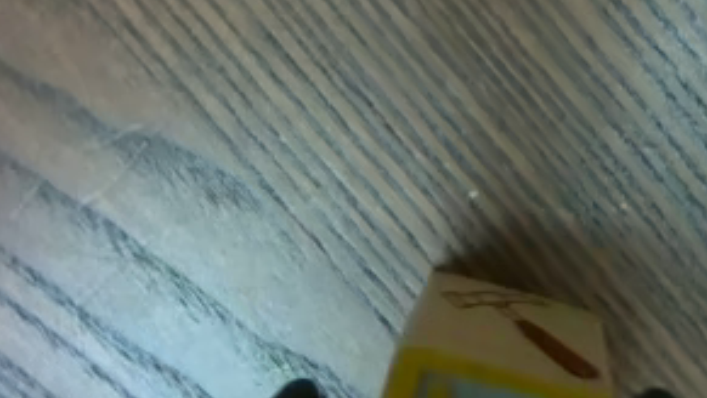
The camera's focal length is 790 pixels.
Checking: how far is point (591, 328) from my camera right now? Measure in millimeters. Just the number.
122
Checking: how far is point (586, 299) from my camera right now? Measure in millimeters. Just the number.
129
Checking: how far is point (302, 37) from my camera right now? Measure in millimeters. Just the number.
131
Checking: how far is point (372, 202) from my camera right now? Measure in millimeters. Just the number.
134
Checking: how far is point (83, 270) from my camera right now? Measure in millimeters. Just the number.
149
